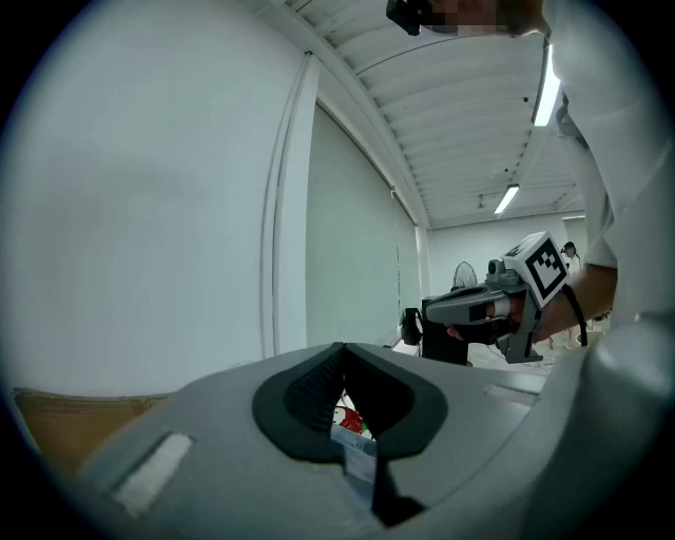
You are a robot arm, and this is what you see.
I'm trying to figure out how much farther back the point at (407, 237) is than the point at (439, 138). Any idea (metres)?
1.24
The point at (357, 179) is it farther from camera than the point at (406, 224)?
no
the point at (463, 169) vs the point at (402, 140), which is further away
point at (463, 169)
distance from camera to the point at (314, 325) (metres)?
0.76
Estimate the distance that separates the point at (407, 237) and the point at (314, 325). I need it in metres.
2.49
